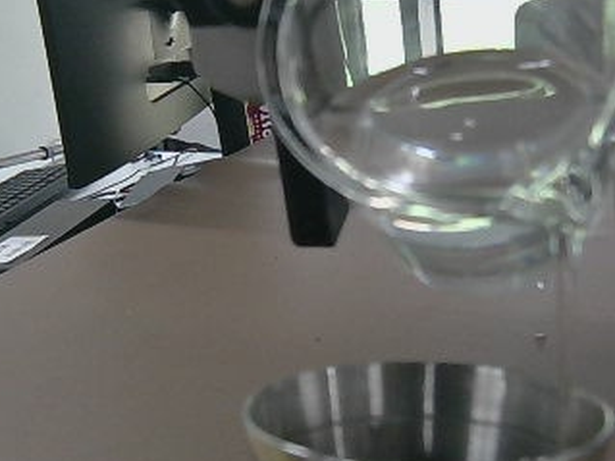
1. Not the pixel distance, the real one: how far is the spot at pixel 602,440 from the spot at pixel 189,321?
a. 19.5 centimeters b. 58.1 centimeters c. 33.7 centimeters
b
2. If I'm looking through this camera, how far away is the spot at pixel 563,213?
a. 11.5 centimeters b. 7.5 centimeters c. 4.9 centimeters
a
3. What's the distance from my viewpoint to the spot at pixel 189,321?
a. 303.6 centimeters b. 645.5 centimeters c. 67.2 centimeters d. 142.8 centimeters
c
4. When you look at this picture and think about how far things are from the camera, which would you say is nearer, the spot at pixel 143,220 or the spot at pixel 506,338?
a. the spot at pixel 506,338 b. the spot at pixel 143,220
a
